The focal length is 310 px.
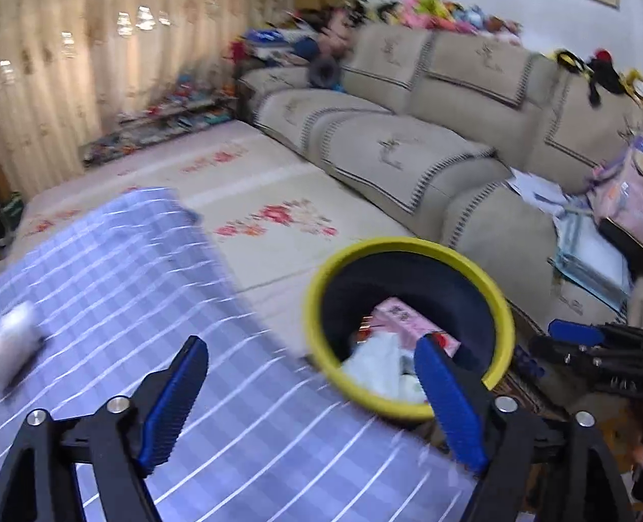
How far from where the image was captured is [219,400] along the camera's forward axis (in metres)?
0.191

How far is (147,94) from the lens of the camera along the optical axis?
6.616 feet

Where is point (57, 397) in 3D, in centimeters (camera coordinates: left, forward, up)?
(21.3, 16.7, -11.2)

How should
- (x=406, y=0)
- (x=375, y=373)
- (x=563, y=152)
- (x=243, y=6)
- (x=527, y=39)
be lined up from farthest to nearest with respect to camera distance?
(x=243, y=6)
(x=406, y=0)
(x=527, y=39)
(x=563, y=152)
(x=375, y=373)

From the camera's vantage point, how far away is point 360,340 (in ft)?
1.393

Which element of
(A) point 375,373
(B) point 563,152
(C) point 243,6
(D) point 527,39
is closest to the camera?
(A) point 375,373

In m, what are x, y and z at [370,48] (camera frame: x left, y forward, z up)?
(-0.331, 1.654, 1.358)

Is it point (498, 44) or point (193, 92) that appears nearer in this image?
point (498, 44)

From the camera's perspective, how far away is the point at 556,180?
97.8 centimetres

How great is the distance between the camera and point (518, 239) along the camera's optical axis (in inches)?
30.01

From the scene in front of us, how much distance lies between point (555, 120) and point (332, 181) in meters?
1.095

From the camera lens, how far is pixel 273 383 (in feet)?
0.669

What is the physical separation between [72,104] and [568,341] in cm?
288.2

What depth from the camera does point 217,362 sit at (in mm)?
212

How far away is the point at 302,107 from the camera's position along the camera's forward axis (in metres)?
1.529

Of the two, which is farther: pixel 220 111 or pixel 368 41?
pixel 220 111

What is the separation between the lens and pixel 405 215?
111.9 cm

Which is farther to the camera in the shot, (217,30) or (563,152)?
(217,30)

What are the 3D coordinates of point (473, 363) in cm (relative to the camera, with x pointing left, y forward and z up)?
(-19.2, 34.4, -12.8)

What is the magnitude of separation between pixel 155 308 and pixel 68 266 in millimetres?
139

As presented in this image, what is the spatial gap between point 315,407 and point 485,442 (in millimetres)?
150

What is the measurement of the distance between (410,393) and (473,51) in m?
1.584

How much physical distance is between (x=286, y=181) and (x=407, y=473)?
1.422 m
